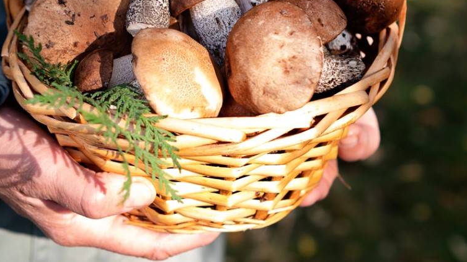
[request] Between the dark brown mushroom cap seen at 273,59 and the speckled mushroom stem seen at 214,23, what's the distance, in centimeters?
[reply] about 7.1 cm
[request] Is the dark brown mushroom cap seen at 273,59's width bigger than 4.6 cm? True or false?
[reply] true
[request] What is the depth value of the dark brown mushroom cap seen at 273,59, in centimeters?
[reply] about 39.5 cm
